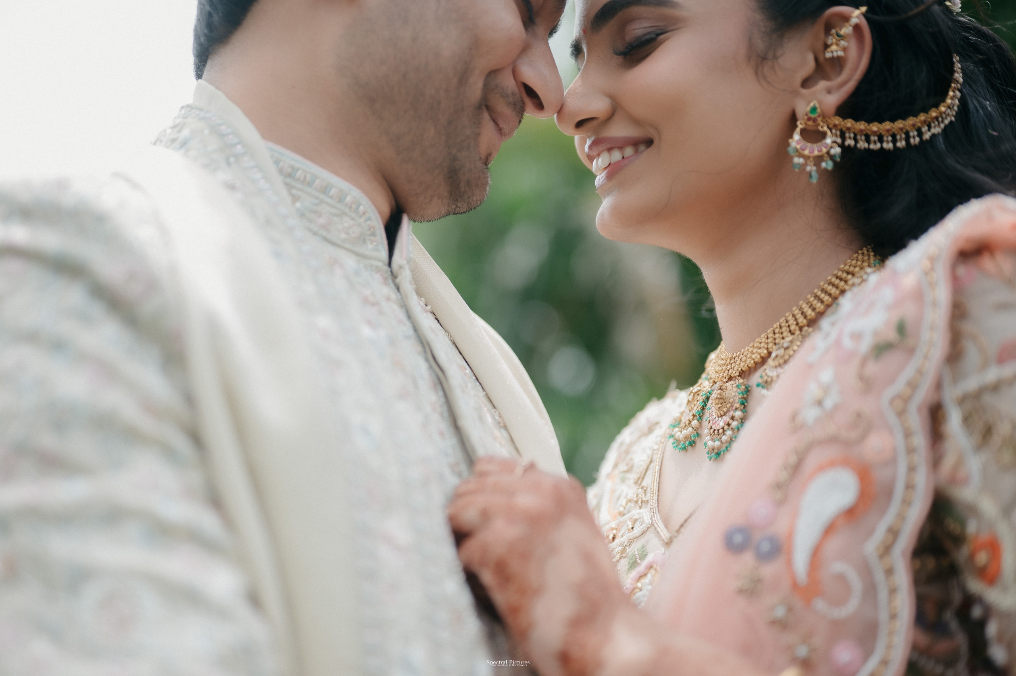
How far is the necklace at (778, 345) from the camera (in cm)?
81.5
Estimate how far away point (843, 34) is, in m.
0.766
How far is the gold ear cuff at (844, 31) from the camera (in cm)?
77.2
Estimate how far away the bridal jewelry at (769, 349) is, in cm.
81.5
